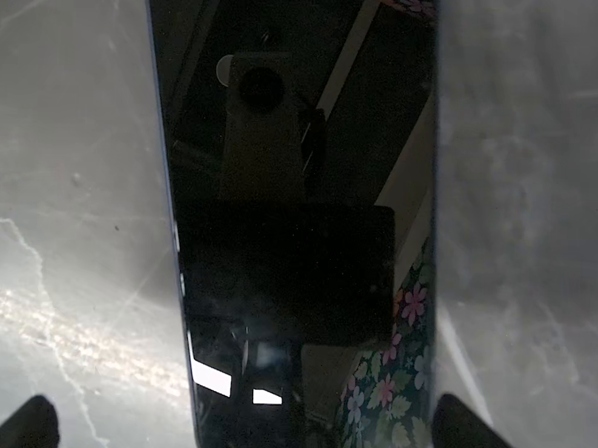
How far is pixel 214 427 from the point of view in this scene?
0.417 ft

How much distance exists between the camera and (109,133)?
10.8cm

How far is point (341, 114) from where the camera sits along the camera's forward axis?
0.10 meters

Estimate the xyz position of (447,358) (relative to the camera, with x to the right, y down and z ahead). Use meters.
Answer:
(0.044, 0.038, 0.138)

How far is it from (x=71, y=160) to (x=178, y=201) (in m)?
0.04

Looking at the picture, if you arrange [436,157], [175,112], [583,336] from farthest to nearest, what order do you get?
[583,336] > [436,157] > [175,112]

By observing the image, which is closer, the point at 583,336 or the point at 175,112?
the point at 175,112

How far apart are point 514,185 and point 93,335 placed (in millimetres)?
132

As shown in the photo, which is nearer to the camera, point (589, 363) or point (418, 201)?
point (418, 201)

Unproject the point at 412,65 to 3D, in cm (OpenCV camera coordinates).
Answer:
(2.7, -3.7, 10.4)

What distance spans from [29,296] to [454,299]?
0.424 ft

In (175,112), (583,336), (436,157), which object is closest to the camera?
(175,112)

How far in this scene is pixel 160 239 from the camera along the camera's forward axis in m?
0.12

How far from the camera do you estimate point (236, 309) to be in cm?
11.7

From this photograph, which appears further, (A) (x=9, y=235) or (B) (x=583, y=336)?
(B) (x=583, y=336)

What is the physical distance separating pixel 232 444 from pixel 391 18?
0.12 meters

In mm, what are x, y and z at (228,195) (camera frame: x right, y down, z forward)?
(-19, -8, 107)

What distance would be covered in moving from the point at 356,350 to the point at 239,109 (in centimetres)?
7.2

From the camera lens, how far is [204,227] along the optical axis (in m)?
0.11

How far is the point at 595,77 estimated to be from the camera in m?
0.12

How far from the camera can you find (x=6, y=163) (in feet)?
0.35

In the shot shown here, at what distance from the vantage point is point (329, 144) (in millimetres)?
107
